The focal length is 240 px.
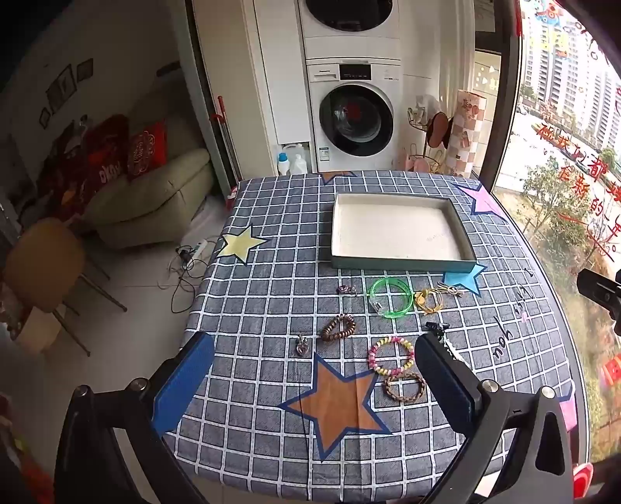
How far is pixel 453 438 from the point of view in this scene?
0.23 meters

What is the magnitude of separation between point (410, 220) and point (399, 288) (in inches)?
7.63

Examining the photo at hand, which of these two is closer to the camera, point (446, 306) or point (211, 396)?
point (211, 396)

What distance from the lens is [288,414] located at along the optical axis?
0.965 feet

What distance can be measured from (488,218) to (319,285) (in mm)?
494

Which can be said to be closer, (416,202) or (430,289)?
(430,289)

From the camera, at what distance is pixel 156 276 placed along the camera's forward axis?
1.24 metres

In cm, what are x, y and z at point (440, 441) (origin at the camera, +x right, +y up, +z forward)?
(18.2, -25.2, 23.7)

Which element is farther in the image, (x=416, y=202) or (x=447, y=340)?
(x=416, y=202)

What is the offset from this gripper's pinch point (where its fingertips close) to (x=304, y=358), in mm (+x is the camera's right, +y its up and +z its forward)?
(-13, -108, 219)

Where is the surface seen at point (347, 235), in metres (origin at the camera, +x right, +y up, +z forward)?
(0.074, 0.063, 0.507)

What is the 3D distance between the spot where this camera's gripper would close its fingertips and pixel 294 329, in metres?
0.26

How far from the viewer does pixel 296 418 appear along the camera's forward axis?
290 millimetres

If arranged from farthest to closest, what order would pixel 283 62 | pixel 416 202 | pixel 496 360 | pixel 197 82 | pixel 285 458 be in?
pixel 283 62, pixel 197 82, pixel 416 202, pixel 496 360, pixel 285 458

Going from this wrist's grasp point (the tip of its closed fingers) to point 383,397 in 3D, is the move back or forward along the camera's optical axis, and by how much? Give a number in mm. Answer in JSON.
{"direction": "forward", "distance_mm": 166}

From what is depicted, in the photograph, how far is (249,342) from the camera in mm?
372

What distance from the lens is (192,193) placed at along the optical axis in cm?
119.7

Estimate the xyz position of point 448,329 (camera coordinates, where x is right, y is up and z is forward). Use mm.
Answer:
(228, -108, 347)

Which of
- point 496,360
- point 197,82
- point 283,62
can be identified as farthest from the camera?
point 283,62

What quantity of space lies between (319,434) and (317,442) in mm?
13

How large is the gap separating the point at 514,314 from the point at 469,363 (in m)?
0.16

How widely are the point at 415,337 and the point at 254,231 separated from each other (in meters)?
0.41

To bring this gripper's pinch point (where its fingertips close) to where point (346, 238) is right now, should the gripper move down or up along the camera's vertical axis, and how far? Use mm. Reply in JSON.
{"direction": "up", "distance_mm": 91}

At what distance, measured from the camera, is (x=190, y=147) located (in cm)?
130.5

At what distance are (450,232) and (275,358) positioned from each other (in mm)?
455

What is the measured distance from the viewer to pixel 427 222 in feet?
1.68

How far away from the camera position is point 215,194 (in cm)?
169.0
